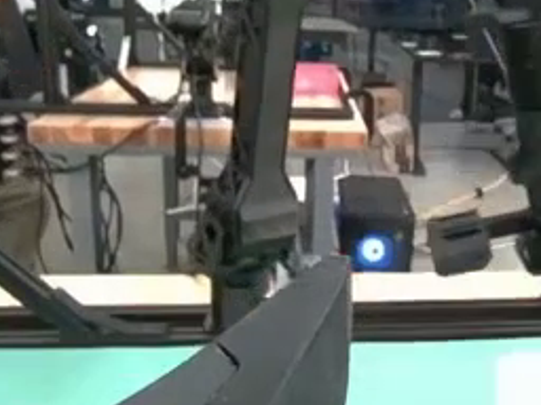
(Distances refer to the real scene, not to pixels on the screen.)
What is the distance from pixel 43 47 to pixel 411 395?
1544 millimetres

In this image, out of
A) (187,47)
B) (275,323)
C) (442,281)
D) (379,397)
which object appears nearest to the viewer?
(275,323)

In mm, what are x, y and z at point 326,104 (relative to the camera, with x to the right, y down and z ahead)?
(150, -258, 1786)

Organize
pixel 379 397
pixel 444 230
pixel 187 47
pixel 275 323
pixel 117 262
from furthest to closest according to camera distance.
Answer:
pixel 117 262 > pixel 187 47 > pixel 379 397 > pixel 444 230 > pixel 275 323

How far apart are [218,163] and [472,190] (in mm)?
2223

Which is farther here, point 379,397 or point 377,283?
point 377,283

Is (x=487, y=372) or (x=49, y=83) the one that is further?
(x=49, y=83)

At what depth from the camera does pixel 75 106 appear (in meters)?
1.732

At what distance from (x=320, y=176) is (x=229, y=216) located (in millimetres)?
1057

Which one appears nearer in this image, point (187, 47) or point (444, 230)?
point (444, 230)

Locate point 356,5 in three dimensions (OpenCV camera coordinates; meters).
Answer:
(0.518, -1.193, 4.059)

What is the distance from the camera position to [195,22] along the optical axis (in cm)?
157.0

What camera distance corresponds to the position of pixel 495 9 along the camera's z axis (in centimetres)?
34.1

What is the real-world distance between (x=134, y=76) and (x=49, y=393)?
1595mm

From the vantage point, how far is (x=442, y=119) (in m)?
4.359

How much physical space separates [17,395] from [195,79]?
1216 mm

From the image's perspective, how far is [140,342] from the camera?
65.8 centimetres

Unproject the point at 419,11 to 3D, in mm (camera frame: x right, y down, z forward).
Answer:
(882, -1139, 3934)

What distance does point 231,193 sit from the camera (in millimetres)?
615

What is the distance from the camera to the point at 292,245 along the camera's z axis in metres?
0.643

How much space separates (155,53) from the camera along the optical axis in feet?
7.989

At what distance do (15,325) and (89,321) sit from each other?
3.27 inches

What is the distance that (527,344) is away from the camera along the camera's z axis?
0.620m
